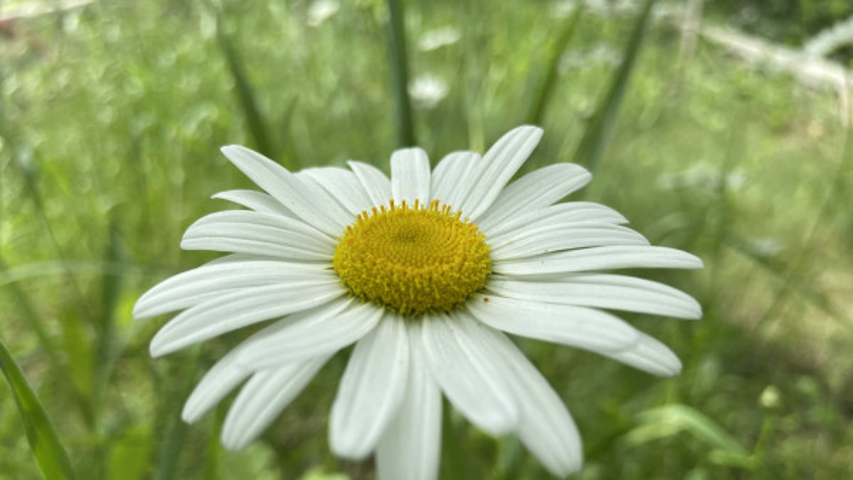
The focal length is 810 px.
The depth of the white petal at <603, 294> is seven centimetres.
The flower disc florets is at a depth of eight centimetres.
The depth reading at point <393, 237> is eight centimetres.
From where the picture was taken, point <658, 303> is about seven centimetres away.
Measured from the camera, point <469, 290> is eight centimetres away.
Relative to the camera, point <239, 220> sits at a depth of eight centimetres.
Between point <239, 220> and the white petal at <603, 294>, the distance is four centimetres.
